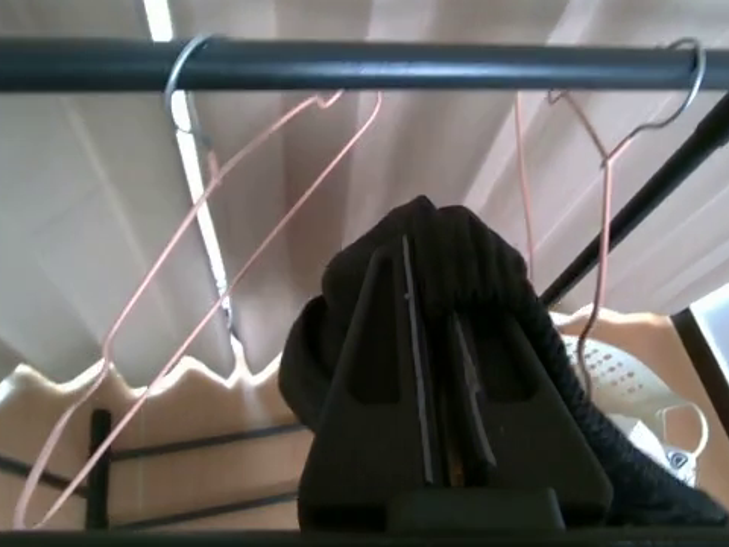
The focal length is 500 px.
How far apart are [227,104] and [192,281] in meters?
0.443

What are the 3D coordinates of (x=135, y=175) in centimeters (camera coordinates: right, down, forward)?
(-30.2, -13.0, 66.8)

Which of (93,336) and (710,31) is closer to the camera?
(710,31)

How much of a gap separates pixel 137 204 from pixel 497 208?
0.620 metres

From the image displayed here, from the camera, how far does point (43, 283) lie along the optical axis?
0.860 meters

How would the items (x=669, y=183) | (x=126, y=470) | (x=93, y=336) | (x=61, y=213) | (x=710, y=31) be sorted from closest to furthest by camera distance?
(x=669, y=183) → (x=710, y=31) → (x=61, y=213) → (x=93, y=336) → (x=126, y=470)

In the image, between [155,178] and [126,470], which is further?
[126,470]

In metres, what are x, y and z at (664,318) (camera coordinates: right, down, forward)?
(1.048, 0.156, 1.678)

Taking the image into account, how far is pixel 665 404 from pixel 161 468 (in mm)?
1226

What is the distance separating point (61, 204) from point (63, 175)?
58mm

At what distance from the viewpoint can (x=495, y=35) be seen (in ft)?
1.825

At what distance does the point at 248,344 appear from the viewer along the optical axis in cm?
121.0

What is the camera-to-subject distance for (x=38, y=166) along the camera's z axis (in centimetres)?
62.3

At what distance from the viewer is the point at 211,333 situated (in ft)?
3.771

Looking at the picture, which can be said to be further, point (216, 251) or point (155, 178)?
point (216, 251)

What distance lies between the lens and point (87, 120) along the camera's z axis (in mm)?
579

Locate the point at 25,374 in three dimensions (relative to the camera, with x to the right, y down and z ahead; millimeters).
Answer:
(-872, 260, 1303)

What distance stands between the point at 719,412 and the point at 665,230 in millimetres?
812

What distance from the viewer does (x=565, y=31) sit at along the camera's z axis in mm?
552

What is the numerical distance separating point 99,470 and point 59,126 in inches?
36.12

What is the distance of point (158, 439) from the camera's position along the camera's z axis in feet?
4.154

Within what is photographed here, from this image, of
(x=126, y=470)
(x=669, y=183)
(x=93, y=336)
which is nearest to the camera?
(x=669, y=183)

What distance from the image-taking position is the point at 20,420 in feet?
4.103
